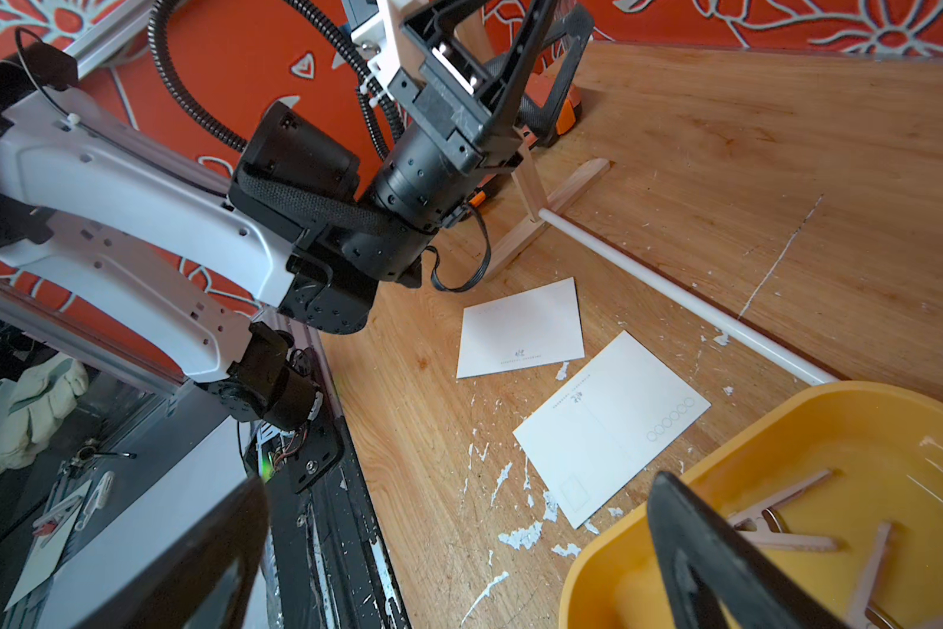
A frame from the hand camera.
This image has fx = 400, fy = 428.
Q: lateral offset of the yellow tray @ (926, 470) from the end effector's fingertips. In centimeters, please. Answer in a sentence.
The lateral move that lines the hand up with the yellow tray @ (926, 470) is 27.4 cm to the right.
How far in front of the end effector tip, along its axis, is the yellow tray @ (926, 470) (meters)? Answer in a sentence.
For the fingertips to be even with the yellow tray @ (926, 470), the arm must advance 0.099 m.
